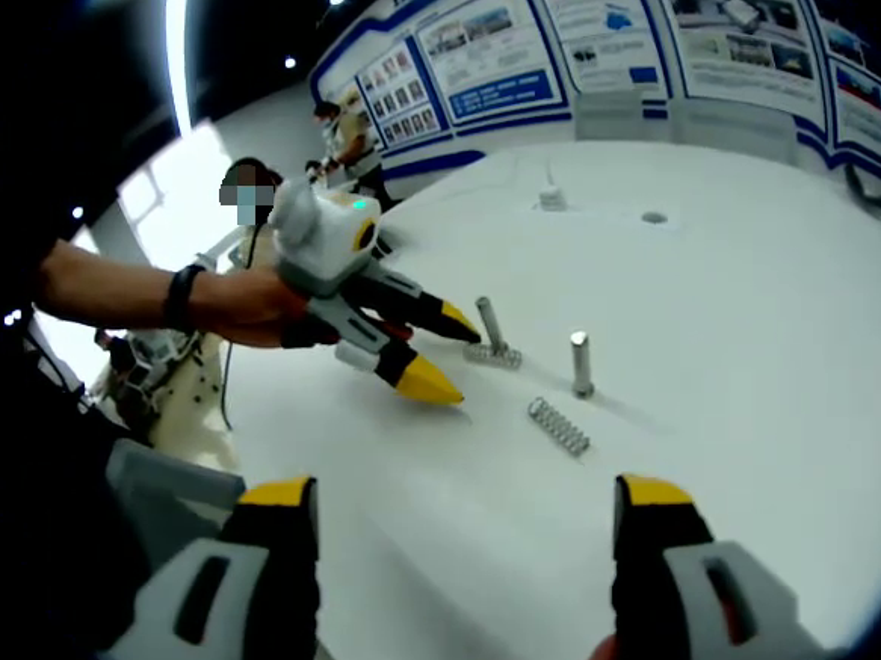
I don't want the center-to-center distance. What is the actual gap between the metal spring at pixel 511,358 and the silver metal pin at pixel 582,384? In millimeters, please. about 58 mm
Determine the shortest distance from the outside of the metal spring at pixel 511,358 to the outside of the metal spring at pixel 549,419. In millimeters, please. about 51 mm
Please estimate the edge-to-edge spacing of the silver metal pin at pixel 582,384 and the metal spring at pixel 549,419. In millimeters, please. about 21 mm
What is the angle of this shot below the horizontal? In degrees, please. about 36°
